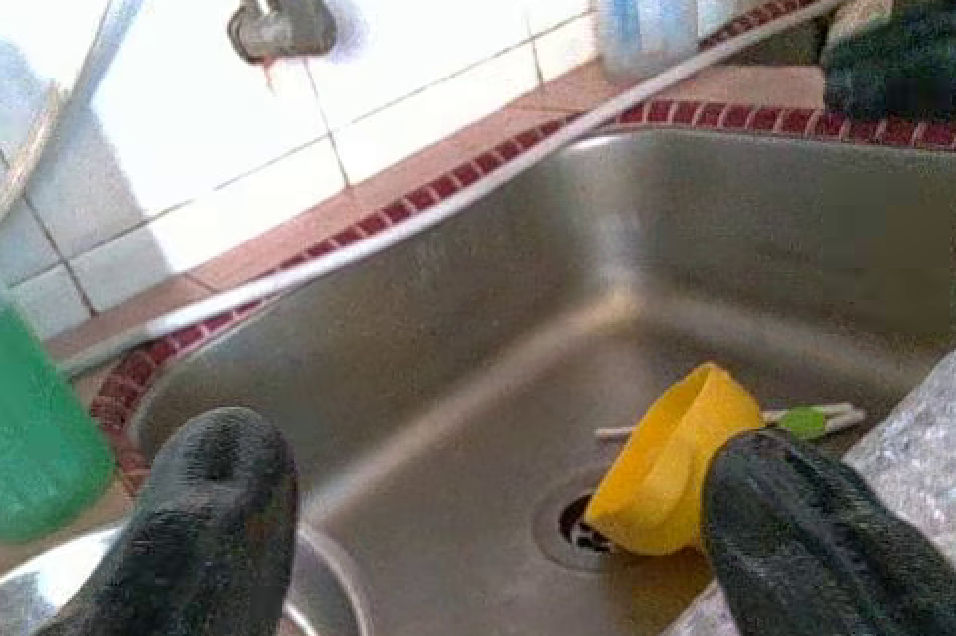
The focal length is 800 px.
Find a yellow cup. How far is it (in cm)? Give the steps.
Location: (646, 505)
Opposite edges: (628, 550), (735, 380)
Size in the image = √((735 − 628)² + (550 − 380)²) = 201 px
True size ≈ 10.2 cm
Depth = focal length × true size ÷ size in the image = 800 × 10.2 ÷ 201 = 40.6 cm
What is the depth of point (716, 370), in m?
0.411
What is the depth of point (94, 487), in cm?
32.4
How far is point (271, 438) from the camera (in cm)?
9.6
